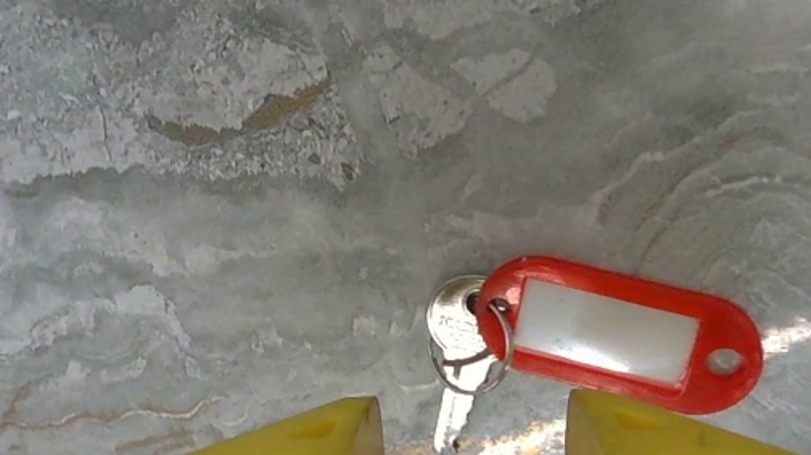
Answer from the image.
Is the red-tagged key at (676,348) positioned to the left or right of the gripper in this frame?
right
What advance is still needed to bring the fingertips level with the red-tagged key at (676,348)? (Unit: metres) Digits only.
0.016
